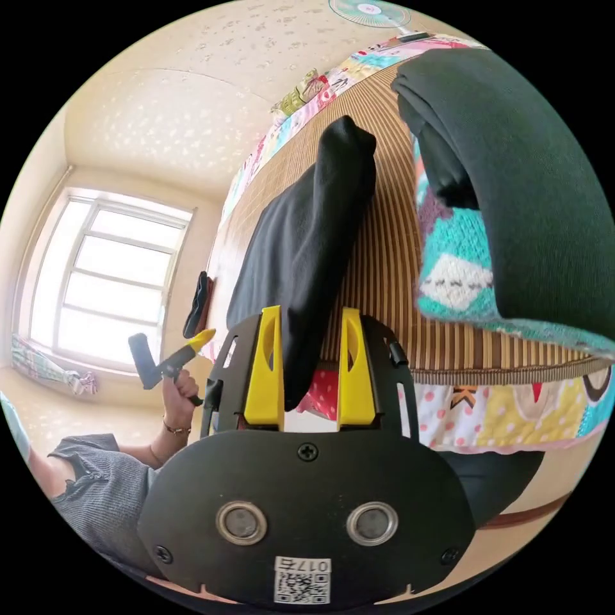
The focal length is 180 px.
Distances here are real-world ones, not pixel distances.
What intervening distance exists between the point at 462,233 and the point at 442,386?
0.344ft

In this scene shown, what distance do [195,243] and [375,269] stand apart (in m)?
1.962

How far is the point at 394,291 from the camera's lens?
0.490ft

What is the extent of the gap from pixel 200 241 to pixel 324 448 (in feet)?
6.701

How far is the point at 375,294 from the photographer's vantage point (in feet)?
0.540

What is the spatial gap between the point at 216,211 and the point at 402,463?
2.229 meters

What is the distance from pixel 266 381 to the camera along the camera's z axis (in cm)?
7.2

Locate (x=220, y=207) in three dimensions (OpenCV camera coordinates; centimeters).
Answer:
(-97.8, -117.9, 165.5)

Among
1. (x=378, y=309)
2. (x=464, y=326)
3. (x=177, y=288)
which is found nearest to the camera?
(x=464, y=326)

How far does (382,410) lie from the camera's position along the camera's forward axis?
60 mm

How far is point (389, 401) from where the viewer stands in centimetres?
6.4

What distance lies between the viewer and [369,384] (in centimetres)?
7.0

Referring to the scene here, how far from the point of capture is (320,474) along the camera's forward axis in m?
0.038

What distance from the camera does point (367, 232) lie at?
18.1 centimetres

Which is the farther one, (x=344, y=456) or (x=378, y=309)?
(x=378, y=309)

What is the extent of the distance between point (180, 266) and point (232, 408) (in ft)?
6.373

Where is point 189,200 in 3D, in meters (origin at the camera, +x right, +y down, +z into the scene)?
(-1.292, -1.233, 1.474)

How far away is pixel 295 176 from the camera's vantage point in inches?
14.30

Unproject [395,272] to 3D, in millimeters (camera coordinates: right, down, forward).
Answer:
(79, -38, 151)

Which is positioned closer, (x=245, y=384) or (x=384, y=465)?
(x=384, y=465)

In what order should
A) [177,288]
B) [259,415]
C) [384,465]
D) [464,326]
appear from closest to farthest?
[384,465], [259,415], [464,326], [177,288]

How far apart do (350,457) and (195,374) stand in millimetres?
1937

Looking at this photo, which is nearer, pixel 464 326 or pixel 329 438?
pixel 329 438
